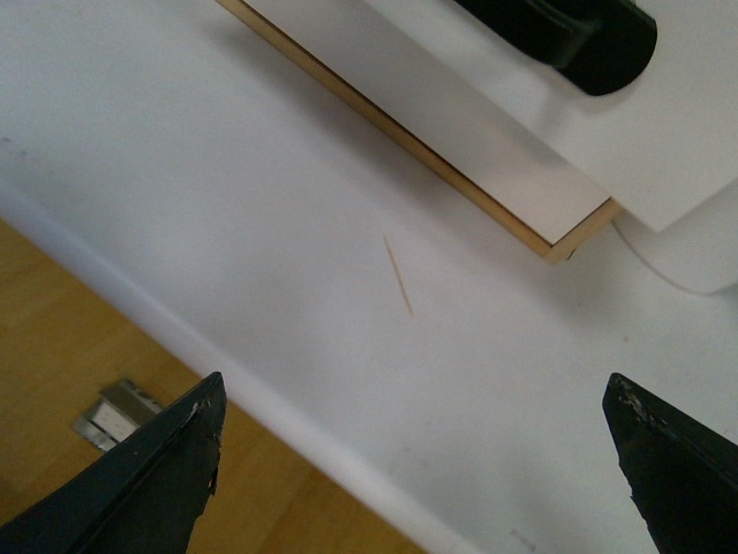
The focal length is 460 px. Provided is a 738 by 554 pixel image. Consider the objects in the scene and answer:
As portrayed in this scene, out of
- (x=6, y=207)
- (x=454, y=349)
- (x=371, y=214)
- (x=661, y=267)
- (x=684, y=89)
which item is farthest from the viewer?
(x=661, y=267)

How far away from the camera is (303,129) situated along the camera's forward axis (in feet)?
1.061

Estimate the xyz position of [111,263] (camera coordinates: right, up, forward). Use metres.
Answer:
(-0.120, 0.009, 0.212)

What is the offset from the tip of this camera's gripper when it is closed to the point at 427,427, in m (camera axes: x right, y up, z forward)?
(0.021, -0.050, 0.128)

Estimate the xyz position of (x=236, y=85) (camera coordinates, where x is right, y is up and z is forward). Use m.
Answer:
(-0.094, 0.139, 0.322)

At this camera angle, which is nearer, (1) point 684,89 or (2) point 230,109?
(1) point 684,89

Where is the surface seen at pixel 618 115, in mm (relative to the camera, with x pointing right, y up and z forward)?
(93, 62, 169)

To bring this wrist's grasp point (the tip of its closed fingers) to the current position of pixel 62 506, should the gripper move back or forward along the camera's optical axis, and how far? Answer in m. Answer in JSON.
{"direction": "back", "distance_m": 0.038}

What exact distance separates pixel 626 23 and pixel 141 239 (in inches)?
8.62

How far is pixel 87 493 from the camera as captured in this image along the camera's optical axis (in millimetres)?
65

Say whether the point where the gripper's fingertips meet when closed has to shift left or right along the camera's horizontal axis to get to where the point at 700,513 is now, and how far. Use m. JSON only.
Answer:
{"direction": "right", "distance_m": 0.047}

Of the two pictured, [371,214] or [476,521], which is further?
[371,214]

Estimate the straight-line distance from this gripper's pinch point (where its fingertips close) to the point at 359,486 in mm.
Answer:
124

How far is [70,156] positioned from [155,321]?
0.105m

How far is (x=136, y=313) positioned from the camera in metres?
0.208

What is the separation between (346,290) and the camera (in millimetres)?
258

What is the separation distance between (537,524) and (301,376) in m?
0.136

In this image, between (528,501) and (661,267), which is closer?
(528,501)

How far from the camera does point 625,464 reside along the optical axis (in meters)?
0.093

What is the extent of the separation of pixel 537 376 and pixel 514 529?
93 mm

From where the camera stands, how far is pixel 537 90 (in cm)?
17.9

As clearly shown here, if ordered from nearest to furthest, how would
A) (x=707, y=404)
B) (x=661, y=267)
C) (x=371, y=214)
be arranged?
(x=371, y=214)
(x=707, y=404)
(x=661, y=267)

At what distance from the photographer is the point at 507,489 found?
0.742 ft

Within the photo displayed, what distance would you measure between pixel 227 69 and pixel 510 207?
0.228 m

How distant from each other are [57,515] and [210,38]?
361mm

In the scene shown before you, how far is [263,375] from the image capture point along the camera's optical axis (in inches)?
8.28

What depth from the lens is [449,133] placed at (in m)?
0.327
